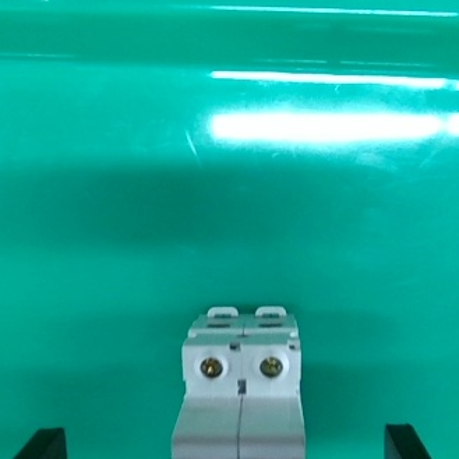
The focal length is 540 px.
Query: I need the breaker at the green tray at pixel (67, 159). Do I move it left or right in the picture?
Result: Left.
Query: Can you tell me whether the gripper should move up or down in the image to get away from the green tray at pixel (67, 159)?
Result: Down.
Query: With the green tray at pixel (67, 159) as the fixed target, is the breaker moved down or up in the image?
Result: Up.
